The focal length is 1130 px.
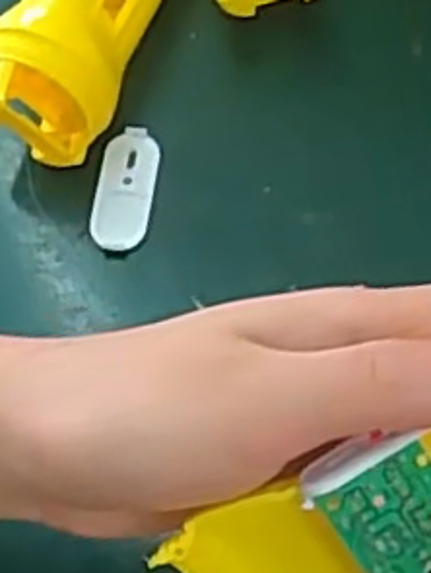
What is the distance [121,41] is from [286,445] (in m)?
0.22

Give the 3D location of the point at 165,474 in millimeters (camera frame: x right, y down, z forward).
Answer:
(-10, 39, 237)

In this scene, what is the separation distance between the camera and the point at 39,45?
0.37 metres

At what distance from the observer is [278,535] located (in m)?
0.26

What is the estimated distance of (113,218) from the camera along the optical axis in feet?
1.32

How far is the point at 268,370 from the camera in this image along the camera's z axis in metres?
0.23

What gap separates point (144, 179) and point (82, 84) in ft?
0.15

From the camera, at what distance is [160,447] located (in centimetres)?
23.4

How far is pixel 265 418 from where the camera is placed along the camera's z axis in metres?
0.23

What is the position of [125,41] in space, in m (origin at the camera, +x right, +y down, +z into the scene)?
(-0.033, -0.088, 0.409)

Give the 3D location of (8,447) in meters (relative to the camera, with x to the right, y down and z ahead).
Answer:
(-0.046, 0.036, 0.252)

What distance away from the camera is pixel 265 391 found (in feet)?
0.75

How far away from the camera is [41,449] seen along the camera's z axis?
0.807 ft

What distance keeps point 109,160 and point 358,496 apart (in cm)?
20.9

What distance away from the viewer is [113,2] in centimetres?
40.6
